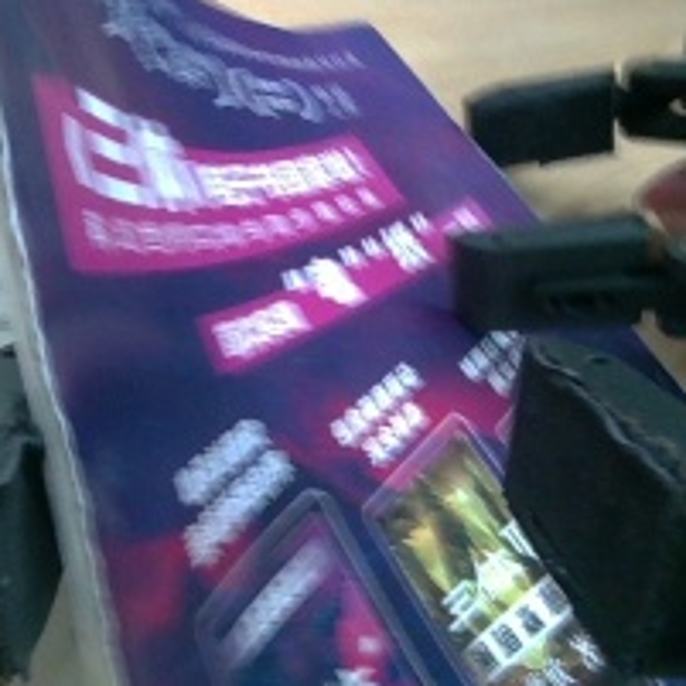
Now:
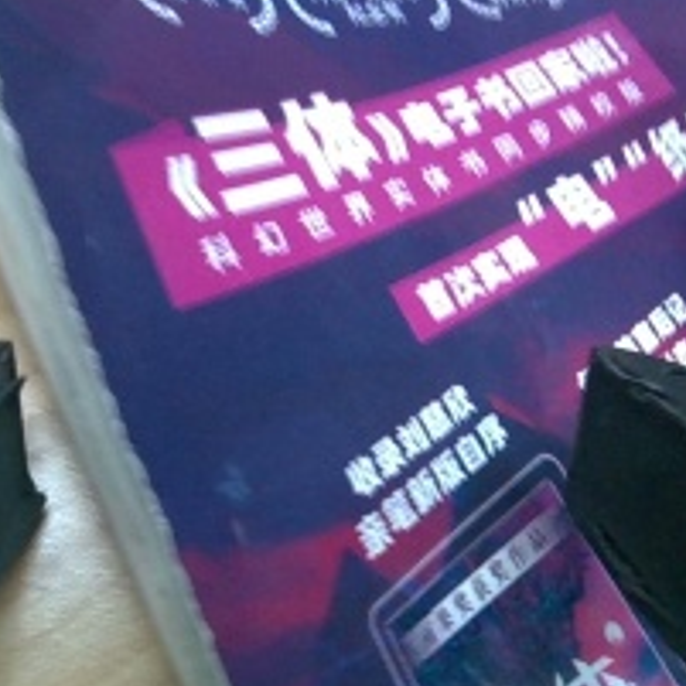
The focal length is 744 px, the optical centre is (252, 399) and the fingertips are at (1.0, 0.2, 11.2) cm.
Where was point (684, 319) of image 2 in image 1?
[410, 383]
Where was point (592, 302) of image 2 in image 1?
[342, 363]
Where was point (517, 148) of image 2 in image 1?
[281, 228]
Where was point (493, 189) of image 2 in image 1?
[265, 257]
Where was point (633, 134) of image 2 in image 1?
[369, 231]
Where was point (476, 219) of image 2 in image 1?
[254, 279]
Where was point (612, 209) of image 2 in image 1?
[355, 289]
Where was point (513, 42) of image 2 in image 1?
[277, 141]
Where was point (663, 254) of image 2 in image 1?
[396, 329]
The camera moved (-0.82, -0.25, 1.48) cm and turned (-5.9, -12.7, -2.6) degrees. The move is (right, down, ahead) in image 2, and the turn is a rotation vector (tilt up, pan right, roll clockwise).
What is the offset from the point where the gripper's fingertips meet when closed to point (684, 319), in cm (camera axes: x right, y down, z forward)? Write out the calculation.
Match in image 1: (410, 383)
Lens distortion: small
Corrected for the turn = (410, 383) rotated by (5.9, 12.7, 2.6) degrees = (599, 313)
Shift in x = 599 - 684 = -85 px
Pixels from centre = 599 - 252 = 347 px
Depth = (focal length · move right - pixels from centre · move ahead) / shift = (744 · (-0.82) - 347 · 1.48) / (-85) = (-610.08 - 513.56) / (-85) = -1123.64 / (-85) = 13.2 cm
Right of the camera = (x - centre x) · depth / focal length = (684 - 252) · 13.2 / 744 = 7.7 cm
Down from the camera = (y - centre y) · depth / focal length = (319 - 399) · 13.2 / 744 = -1.4 cm
From the fingertips = (right, down, depth) - fingertips = (7.7, -1.4, 13.2) - (1.0, 0.2, 11.2) = (6.7, -1.6, 2.0) cm
Between the fingers? no
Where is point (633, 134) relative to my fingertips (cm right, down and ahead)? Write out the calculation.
Match in image 1: (369, 231)
Lens distortion: small
Corrected for the turn = (369, 231) rotated by (5.9, 12.7, 2.6) degrees = (564, 144)
Shift in x = 564 - 633 = -69 px
Pixels from centre = 564 - 252 = 312 px
Depth = (focal length · move right - pixels from centre · move ahead) / shift = (744 · (-0.82) - 312 · 1.48) / (-69) = (-610.08 - 461.76) / (-69) = -1071.84 / (-69) = 15.5 cm
Right of the camera = (x - centre x) · depth / focal length = (633 - 252) · 15.5 / 744 = 7.9 cm
Down from the camera = (y - centre y) · depth / focal length = (134 - 399) · 15.5 / 744 = -5.5 cm
From the fingertips = (right, down, depth) - fingertips = (7.9, -5.5, 15.5) - (1.0, 0.2, 11.2) = (6.9, -5.7, 4.3) cm
Between the fingers? no
